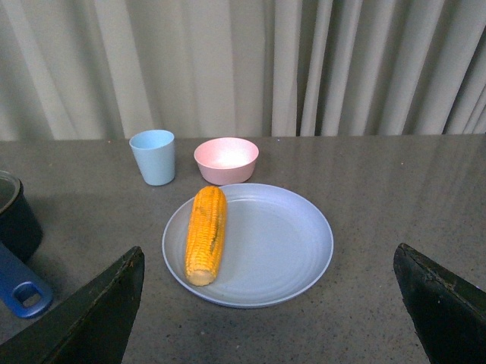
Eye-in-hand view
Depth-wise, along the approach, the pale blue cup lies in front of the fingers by 39 centimetres.
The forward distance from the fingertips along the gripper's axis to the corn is 20 centimetres.
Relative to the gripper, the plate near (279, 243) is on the right.
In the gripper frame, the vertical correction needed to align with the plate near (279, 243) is 21 centimetres down.
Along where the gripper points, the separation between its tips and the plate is 25 centimetres.
